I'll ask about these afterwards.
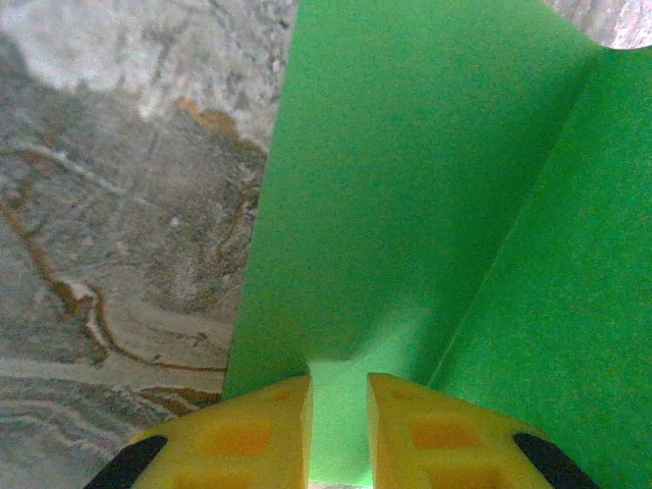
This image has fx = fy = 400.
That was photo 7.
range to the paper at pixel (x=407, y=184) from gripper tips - 5.3 cm
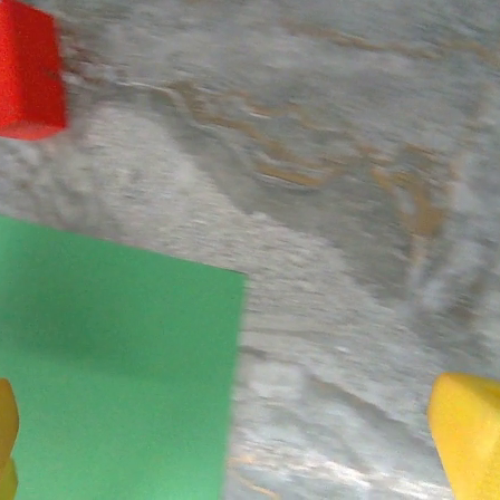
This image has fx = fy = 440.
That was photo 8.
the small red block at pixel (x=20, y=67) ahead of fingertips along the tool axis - 14.9 cm
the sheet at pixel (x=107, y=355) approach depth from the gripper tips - 10.3 cm
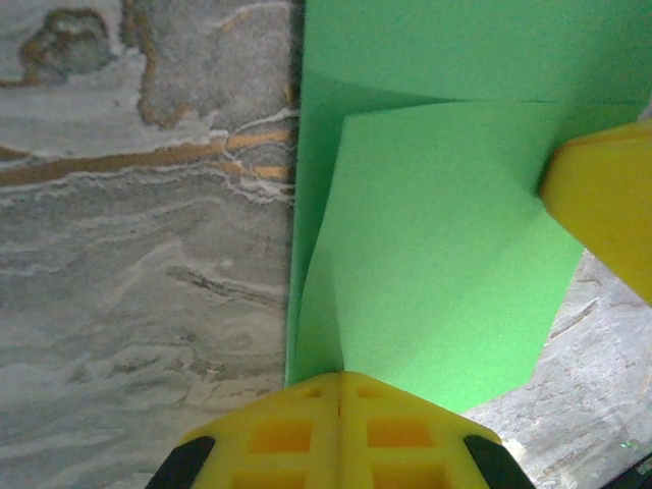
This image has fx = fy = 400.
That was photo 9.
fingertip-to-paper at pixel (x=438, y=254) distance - 4.0 cm
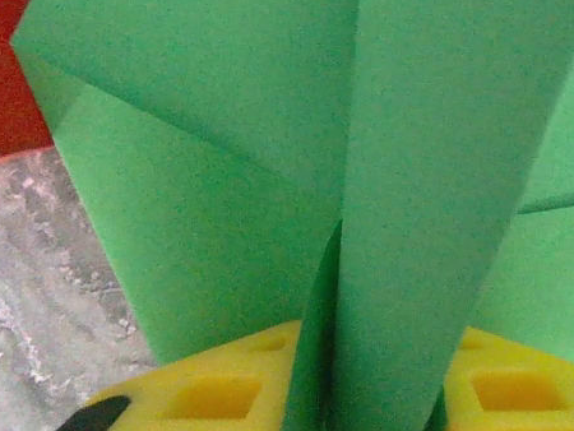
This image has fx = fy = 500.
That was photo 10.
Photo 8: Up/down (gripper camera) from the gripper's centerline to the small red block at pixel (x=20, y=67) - Up
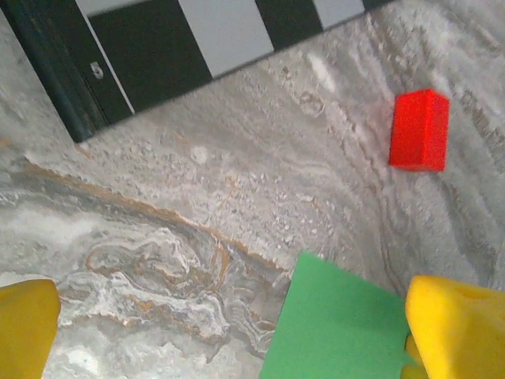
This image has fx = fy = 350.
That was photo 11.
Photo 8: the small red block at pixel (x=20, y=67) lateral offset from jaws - Left 9.4 cm
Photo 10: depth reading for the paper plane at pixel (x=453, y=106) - 4.9 cm
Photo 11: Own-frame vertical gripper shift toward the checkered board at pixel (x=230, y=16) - Up
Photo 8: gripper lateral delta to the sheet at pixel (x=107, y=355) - Left 5.7 cm
